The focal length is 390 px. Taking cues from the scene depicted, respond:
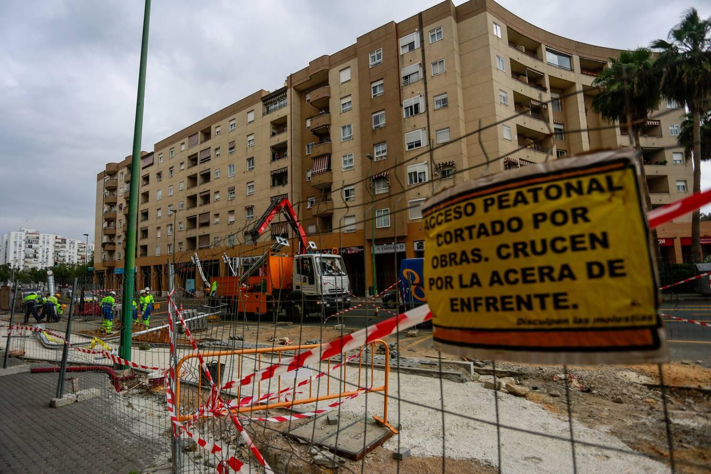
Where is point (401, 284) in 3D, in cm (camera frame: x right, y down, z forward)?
(145, 151, 1239)

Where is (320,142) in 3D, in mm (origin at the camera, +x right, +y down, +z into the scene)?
(-2949, -7916, 32844)

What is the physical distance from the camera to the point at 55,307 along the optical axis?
1781cm

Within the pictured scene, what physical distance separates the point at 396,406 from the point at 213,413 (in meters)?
2.27

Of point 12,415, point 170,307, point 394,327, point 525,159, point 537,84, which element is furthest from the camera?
point 537,84

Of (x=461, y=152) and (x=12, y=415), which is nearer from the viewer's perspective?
(x=12, y=415)

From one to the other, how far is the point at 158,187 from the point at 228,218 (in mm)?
16644

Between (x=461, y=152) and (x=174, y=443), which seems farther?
(x=461, y=152)

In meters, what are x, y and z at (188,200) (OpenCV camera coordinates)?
(-18.84, -4.14, 44.09)

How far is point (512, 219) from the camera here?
154 centimetres

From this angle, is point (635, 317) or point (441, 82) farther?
point (441, 82)

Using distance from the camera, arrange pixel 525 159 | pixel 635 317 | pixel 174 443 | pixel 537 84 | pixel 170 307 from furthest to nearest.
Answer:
pixel 537 84 > pixel 525 159 > pixel 170 307 > pixel 174 443 > pixel 635 317

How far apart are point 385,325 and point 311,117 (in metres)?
33.5

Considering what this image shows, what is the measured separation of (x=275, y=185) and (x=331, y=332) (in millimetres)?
24783

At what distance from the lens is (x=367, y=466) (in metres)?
3.41

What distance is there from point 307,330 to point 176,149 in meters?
41.2

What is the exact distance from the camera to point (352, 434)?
13.0ft

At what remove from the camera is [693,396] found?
4.81 metres

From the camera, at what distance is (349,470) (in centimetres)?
311

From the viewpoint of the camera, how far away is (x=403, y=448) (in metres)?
3.59

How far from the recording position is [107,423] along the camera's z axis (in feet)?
16.5

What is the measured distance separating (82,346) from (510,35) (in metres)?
30.2

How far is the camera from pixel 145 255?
4853cm
